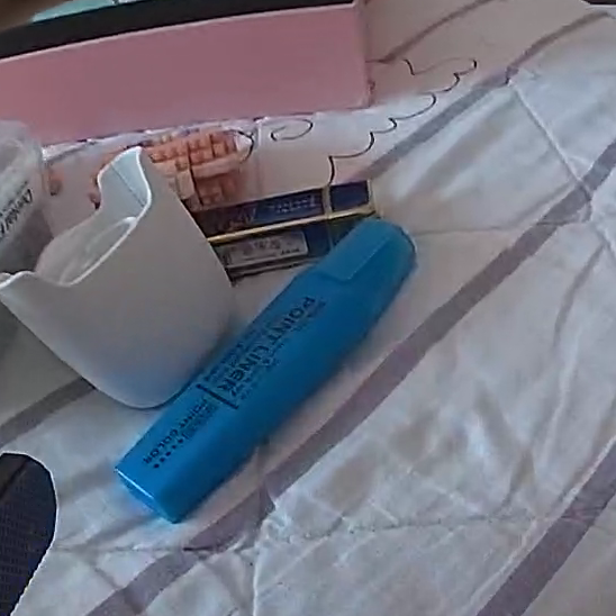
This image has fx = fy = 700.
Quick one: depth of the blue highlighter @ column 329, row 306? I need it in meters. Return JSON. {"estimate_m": 0.18}
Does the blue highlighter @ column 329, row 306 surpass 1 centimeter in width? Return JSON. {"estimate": true}
